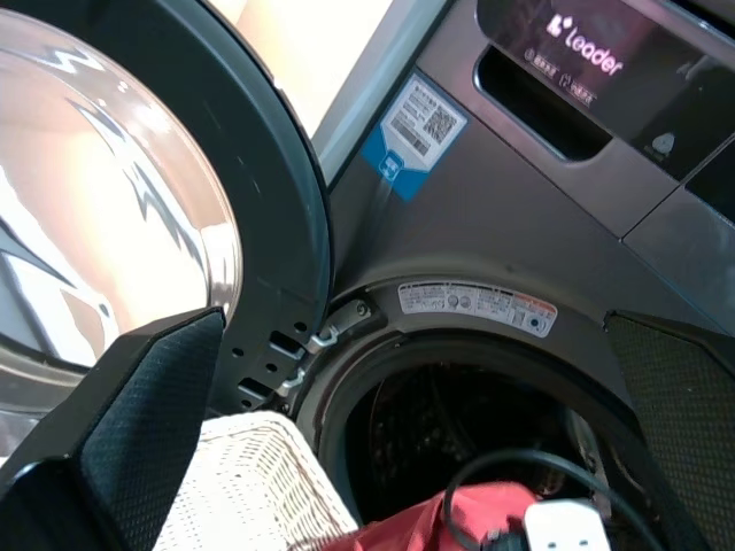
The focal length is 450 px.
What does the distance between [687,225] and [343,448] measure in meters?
0.344

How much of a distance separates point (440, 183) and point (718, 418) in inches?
10.29

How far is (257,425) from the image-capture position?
42.2 centimetres

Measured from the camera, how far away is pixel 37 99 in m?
0.262

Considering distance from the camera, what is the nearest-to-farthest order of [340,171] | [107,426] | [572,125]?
[107,426] < [572,125] < [340,171]

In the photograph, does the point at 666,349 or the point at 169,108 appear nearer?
the point at 666,349

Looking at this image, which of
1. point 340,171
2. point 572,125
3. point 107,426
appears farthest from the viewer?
point 340,171

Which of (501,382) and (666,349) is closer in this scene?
(666,349)

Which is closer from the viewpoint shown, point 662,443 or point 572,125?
point 662,443

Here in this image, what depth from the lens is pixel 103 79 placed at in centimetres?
26.2

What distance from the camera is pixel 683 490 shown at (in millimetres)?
79

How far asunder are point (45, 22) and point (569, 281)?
1.131 ft

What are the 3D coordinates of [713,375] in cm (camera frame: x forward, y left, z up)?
(7.3, -5.7, -1.6)

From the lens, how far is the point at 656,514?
0.951 ft

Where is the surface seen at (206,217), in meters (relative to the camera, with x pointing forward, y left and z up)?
(0.306, 0.109, 0.043)

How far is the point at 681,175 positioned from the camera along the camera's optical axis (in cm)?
23.8

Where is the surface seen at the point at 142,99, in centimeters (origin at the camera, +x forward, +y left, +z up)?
(26.9, 13.5, 11.0)

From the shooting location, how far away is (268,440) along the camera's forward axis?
0.441 meters

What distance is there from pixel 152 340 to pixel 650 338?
3.79 inches

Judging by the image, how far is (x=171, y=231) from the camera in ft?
0.997

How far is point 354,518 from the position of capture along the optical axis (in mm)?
448

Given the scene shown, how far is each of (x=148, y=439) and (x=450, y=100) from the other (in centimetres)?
28.8

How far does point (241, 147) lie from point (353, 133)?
95 mm
